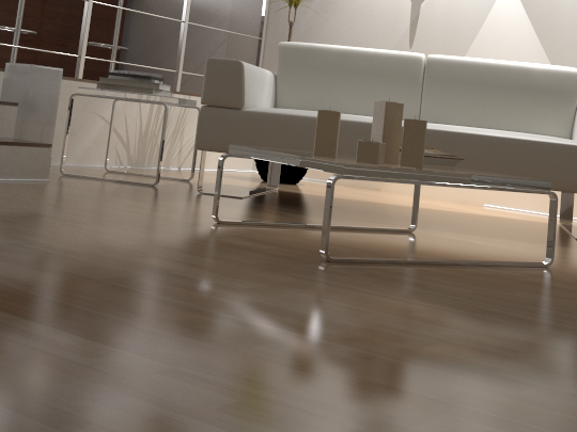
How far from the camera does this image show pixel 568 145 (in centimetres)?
367

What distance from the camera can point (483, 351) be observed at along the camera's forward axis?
1.63m

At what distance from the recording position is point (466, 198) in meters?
5.31

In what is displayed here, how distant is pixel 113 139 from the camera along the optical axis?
5.17 meters

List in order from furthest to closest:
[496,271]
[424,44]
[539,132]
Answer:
[424,44] → [539,132] → [496,271]

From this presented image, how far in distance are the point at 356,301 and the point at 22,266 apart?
67 cm

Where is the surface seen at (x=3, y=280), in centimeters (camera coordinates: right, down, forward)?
(-52, 11, 179)

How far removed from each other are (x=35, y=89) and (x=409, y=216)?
178 cm

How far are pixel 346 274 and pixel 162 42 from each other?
4.69 meters

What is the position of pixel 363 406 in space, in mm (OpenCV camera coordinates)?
(94, 230, 1245)

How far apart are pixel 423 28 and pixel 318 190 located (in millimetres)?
1191

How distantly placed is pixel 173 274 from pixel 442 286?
643 mm

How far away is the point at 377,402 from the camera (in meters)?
1.27

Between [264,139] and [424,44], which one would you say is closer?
[264,139]

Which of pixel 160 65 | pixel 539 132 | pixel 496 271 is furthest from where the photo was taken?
pixel 160 65

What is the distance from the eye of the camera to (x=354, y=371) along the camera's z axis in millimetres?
1410

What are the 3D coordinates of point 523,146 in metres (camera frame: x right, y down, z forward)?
(0.92, -0.27, 3.69)

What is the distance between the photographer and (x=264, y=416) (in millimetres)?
1165

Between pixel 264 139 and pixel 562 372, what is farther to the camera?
pixel 264 139

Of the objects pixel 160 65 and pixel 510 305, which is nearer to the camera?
pixel 510 305

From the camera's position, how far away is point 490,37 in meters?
5.18

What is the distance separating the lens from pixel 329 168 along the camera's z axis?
2510 millimetres

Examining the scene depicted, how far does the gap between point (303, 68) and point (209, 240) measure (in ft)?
6.61
